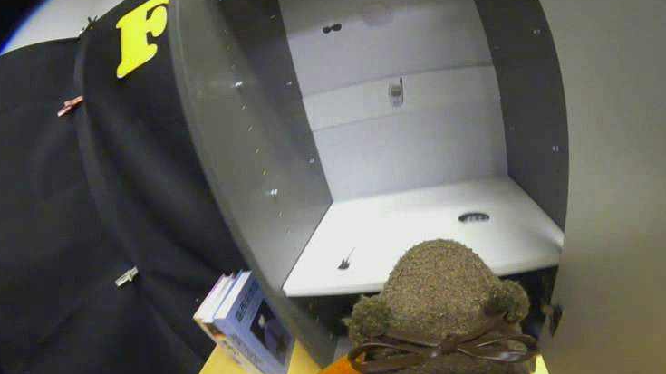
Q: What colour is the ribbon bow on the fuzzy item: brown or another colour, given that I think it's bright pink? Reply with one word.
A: Brown
Q: I'm checking: the shoe cabinet located at (233, 129) further than 50 centimeters from the camera? (Y/N)
A: N
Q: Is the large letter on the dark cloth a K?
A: No, it's an F.
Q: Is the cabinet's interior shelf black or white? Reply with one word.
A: White
